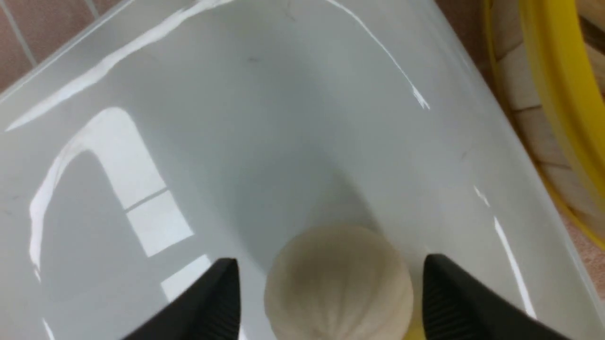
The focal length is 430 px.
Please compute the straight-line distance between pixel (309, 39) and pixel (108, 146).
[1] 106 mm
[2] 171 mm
[1]
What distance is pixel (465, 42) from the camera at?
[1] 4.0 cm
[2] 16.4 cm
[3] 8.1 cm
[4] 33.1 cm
[2]
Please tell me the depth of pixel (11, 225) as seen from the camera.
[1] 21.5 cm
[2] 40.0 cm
[1]
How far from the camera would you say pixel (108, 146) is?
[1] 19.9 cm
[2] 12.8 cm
[1]
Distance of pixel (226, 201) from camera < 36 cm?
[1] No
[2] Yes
[2]
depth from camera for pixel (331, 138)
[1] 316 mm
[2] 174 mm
[2]
